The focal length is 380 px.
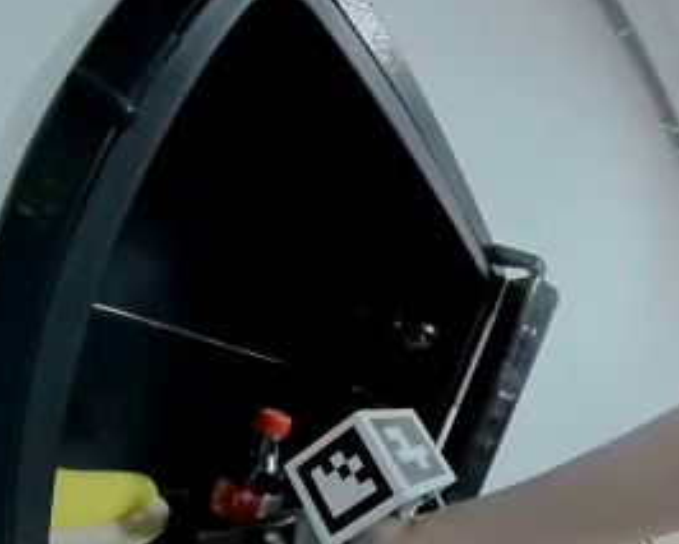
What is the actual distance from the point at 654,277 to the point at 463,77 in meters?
1.544

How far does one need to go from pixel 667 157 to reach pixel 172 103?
247.0 centimetres

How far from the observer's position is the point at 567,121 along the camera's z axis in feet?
4.480

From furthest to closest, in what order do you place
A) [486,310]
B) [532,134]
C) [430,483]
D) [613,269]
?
[613,269]
[532,134]
[486,310]
[430,483]

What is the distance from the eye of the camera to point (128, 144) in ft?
0.393

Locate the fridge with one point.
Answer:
[34, 284]

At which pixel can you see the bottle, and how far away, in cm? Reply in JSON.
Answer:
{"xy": [256, 473], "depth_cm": 28.0}

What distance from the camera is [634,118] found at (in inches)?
62.17

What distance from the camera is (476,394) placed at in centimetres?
34.7

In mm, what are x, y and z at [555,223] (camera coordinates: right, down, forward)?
(773, -222, 1345)

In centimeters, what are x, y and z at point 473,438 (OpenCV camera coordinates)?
(12.9, 15.5, 33.2)

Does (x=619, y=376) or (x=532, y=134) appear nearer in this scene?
(x=532, y=134)

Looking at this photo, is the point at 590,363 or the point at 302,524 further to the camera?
the point at 590,363

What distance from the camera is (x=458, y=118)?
3.787 ft

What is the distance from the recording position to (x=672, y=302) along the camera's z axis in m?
1.885

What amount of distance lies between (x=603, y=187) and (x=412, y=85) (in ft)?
5.444

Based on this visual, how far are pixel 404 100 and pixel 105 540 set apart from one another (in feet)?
1.246

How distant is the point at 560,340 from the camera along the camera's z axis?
4.554 ft

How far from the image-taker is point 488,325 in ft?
1.204
